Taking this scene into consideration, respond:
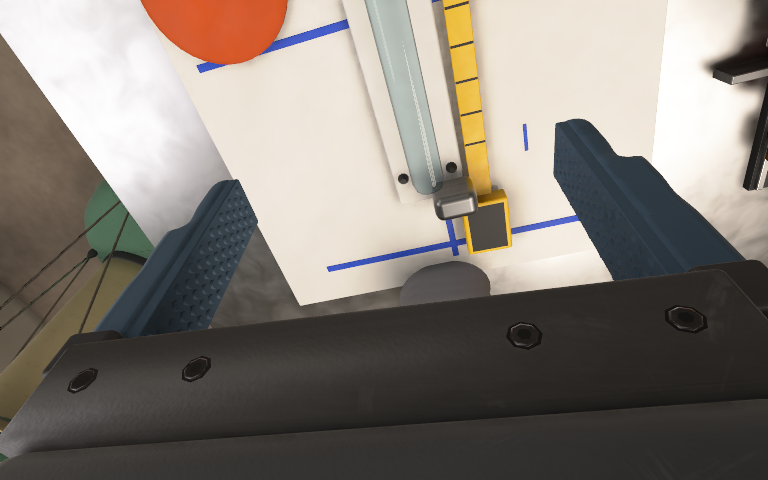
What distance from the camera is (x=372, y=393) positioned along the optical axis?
0.185 feet

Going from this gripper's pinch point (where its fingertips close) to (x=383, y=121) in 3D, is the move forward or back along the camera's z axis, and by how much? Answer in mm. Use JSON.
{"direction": "forward", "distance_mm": 410}

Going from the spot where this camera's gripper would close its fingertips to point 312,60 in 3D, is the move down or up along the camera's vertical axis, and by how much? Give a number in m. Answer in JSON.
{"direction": "up", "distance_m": 0.205}

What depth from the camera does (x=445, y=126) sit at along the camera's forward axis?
1.848 ft

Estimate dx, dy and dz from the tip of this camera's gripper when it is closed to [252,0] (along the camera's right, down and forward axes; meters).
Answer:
(-0.155, -0.253, 0.332)

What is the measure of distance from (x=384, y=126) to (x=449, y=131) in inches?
3.47

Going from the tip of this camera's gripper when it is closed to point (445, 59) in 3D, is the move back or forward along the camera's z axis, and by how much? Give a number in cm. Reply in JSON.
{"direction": "forward", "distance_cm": 37.7}

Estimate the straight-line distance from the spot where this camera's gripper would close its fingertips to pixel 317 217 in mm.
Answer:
526

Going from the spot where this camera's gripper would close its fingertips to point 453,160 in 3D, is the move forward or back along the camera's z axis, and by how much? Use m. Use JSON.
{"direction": "forward", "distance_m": 0.440}

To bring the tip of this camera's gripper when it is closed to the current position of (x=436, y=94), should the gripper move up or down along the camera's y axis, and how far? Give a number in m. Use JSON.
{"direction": "up", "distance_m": 0.164}

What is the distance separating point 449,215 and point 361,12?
10.74 inches

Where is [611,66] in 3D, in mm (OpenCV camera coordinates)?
(287, -219, 529)

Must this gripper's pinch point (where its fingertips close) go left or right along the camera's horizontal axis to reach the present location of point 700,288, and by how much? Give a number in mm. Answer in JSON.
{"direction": "right", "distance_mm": 41}

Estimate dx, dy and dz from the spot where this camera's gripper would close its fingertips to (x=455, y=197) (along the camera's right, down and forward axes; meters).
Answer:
(0.093, -0.034, 0.412)

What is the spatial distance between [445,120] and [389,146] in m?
0.083

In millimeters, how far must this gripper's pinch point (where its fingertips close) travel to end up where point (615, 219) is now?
76

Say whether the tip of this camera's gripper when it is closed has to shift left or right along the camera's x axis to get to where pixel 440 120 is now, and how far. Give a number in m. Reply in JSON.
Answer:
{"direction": "right", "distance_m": 0.072}

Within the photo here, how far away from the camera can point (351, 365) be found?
0.061m

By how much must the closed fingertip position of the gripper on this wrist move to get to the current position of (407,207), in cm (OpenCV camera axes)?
(3.3, -2.8, 50.2)

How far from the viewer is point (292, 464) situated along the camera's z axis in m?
0.050
